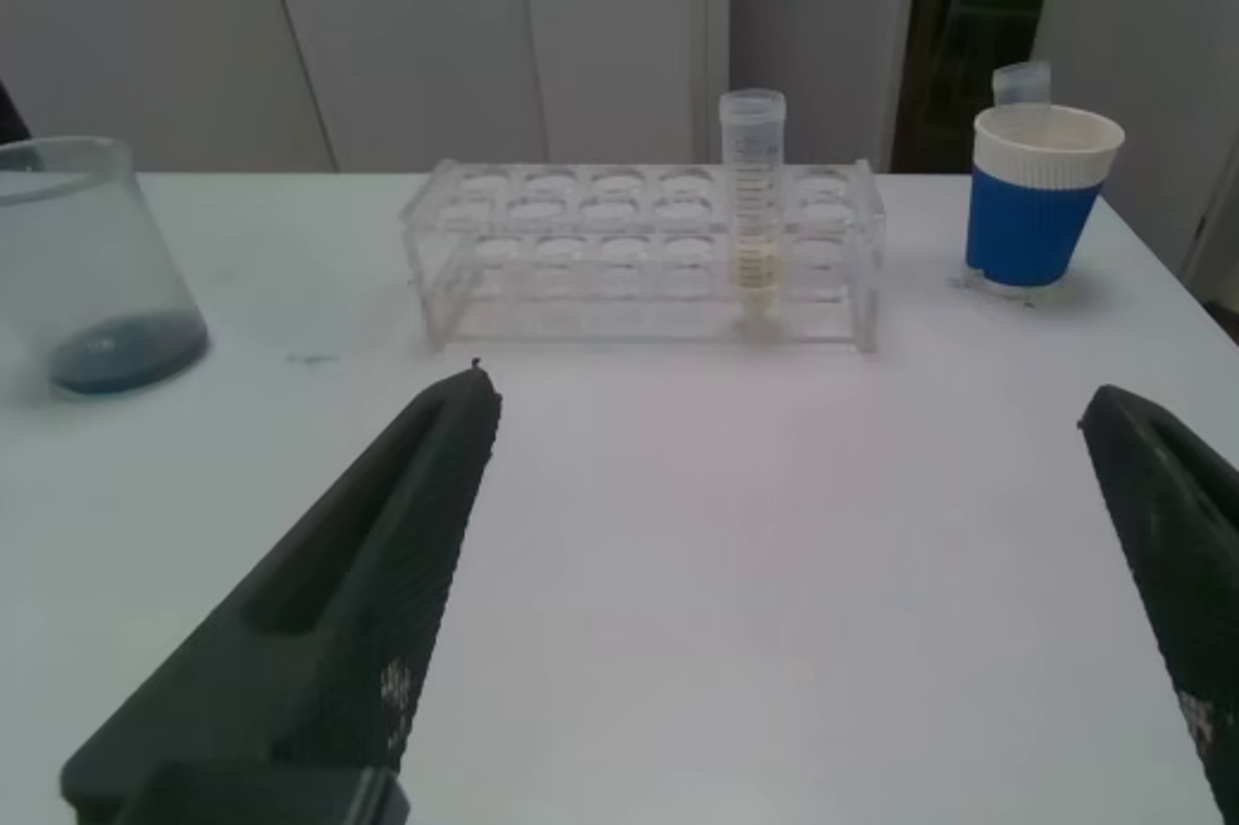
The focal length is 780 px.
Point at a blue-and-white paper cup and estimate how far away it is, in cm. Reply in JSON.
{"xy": [1051, 191], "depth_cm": 40.8}
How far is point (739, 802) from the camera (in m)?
0.231
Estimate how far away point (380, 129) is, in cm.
136.2
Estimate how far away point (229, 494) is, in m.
0.334
